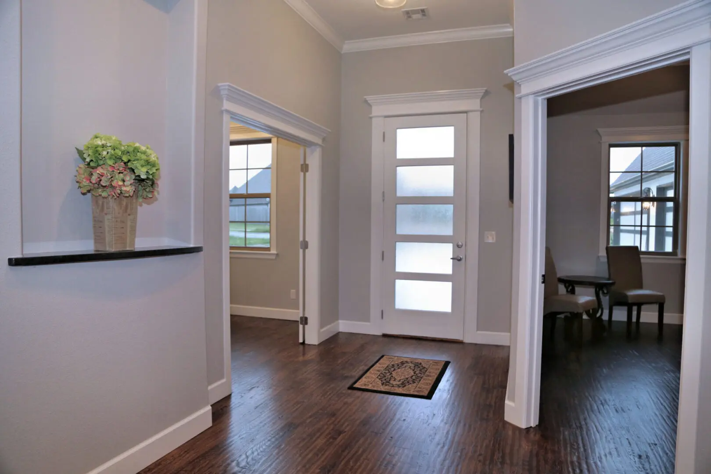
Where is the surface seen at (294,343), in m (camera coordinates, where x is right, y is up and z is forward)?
(-0.60, -1.06, 4.70)

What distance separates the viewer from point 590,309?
192 inches

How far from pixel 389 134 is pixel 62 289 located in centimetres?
371

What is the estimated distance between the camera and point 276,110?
3754mm

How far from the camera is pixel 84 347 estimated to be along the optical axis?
2074mm

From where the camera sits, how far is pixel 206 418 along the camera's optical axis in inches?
110

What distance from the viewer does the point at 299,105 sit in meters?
4.27

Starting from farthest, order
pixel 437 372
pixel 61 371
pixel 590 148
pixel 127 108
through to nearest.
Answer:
1. pixel 590 148
2. pixel 437 372
3. pixel 127 108
4. pixel 61 371

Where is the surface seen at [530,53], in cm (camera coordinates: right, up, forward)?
(101, 106, 273)

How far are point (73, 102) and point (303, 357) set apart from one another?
277 centimetres

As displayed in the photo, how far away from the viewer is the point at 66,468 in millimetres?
1995

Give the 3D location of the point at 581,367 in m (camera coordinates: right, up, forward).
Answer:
(1.94, -1.12, 4.06)

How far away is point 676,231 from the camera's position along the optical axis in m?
5.82

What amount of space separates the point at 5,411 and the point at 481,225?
4067 millimetres

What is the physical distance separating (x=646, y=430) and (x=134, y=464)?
9.38 feet

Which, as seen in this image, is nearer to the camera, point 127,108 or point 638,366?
point 127,108

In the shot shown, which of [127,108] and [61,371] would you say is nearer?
[61,371]

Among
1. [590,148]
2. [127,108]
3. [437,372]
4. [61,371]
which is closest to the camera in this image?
[61,371]

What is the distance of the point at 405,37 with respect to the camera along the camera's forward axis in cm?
495

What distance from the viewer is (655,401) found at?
3.29m

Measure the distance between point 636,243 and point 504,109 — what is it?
278cm

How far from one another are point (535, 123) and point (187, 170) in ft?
6.78
